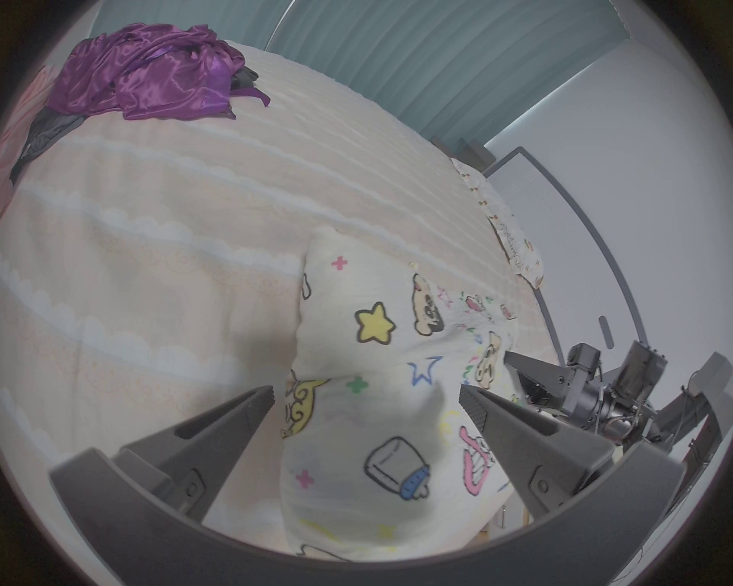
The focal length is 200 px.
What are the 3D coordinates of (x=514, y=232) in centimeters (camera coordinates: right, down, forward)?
(59.9, -24.5, 65.9)

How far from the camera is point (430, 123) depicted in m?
1.14

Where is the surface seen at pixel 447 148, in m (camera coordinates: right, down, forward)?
(0.648, -1.139, 1.279)

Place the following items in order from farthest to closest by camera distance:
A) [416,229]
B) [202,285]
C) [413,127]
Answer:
[413,127] → [416,229] → [202,285]

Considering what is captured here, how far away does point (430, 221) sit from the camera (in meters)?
0.33

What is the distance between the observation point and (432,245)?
0.29 metres

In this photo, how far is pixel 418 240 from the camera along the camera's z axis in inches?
10.56

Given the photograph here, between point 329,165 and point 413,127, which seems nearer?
point 329,165

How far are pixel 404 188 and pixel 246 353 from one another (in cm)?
35.4

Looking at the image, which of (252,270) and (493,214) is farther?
(493,214)

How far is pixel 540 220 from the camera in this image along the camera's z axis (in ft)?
2.77

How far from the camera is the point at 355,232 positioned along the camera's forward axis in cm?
19.6

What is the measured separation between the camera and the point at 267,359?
10.5 centimetres

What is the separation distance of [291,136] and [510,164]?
4.893ft

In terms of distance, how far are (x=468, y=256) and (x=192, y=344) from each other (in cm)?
43.0

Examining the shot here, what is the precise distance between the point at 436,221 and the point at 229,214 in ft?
1.09

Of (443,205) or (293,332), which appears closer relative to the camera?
(293,332)

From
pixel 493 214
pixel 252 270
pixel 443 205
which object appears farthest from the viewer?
pixel 493 214

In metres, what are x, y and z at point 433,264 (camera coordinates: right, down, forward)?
(0.093, -0.038, 0.261)

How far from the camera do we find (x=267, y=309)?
0.12 m

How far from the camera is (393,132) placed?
0.56 metres

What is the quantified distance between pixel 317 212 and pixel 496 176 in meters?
1.49

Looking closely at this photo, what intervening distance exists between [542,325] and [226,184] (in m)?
1.04
